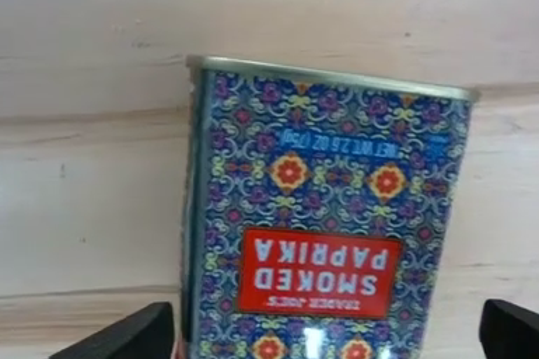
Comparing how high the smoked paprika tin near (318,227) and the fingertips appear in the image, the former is higher.
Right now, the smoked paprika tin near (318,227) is 22 millimetres from the gripper tips.
